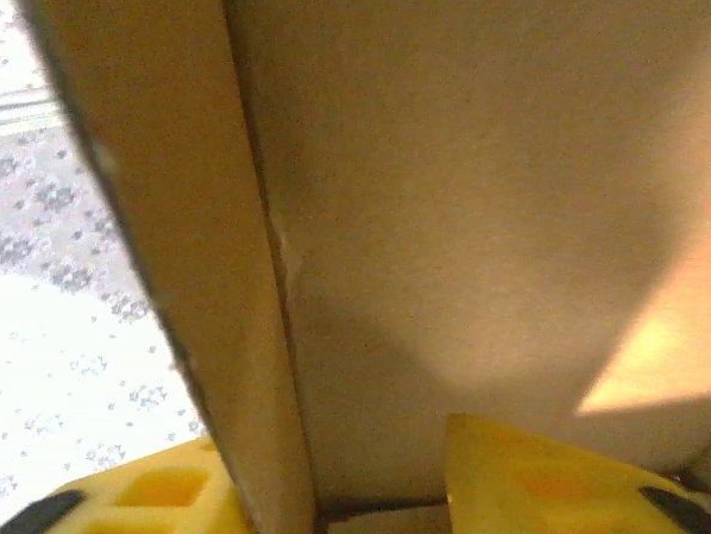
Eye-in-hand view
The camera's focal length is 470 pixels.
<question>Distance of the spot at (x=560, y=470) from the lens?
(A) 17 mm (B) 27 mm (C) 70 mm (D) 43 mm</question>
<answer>C</answer>
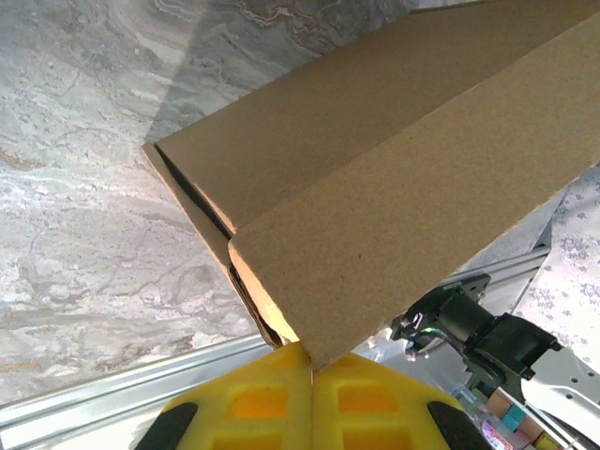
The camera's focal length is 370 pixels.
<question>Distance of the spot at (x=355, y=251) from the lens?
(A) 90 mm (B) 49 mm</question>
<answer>A</answer>
